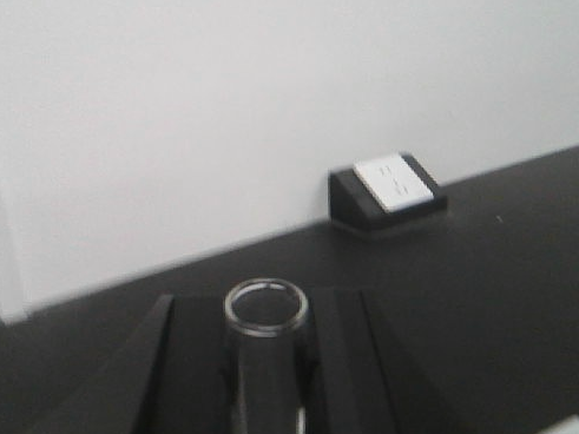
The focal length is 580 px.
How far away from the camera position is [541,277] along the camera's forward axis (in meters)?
0.649

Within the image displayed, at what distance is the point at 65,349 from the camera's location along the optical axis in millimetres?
565

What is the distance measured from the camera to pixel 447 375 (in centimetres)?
49.8

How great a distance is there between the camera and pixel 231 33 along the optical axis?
688 millimetres

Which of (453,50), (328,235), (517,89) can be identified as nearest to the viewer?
(328,235)

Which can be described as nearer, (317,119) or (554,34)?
(317,119)

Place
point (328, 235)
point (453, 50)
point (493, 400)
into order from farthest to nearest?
point (453, 50)
point (328, 235)
point (493, 400)

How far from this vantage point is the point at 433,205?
82.3cm

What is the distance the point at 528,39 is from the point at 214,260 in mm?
653

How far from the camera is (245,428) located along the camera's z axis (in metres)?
0.106

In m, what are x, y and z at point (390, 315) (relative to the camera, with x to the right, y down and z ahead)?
(0.102, 0.098, 0.591)

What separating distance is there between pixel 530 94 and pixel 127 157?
71.4 centimetres

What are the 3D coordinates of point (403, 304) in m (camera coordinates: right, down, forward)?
(0.118, 0.090, 0.610)

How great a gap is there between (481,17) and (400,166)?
0.922 ft

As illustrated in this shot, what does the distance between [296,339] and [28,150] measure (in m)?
0.573

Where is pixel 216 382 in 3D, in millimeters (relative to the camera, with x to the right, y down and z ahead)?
(-11, 26, 91)

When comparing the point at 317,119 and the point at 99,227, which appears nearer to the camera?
the point at 99,227

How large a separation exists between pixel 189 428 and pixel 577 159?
1096 mm

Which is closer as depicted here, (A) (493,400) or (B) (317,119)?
(A) (493,400)

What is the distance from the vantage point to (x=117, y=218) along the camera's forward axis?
67.3 cm

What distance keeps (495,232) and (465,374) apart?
313 mm

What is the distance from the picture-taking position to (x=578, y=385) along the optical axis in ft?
1.573

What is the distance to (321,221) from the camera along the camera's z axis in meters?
0.836
